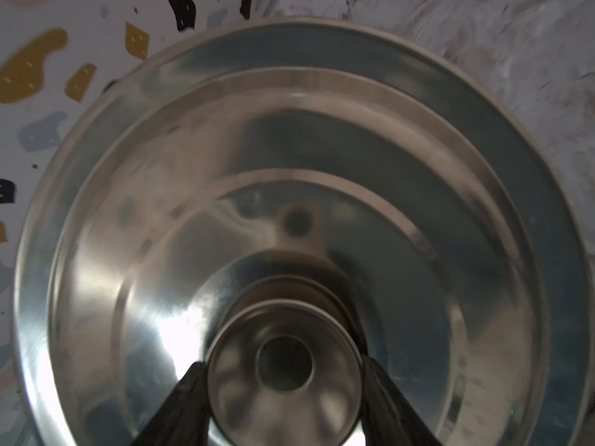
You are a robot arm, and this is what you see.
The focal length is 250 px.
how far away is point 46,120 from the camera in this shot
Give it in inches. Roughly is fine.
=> It's 8 inches away.
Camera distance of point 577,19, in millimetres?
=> I'd say 285 millimetres.
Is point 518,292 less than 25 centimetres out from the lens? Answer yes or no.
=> yes
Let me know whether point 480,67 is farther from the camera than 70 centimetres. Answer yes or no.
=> no
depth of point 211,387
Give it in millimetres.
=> 84 millimetres, roughly.
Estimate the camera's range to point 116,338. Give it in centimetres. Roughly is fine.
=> The depth is 11 centimetres.
